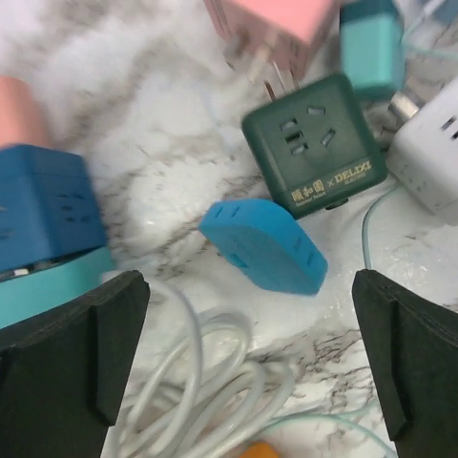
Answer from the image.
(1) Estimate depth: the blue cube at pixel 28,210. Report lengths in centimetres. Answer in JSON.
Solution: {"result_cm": 18.3}
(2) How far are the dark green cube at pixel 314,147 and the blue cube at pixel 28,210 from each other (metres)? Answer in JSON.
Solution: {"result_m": 0.143}
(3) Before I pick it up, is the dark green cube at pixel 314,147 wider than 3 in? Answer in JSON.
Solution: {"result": false}
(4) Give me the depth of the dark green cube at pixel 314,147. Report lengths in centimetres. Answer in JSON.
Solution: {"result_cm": 17.6}
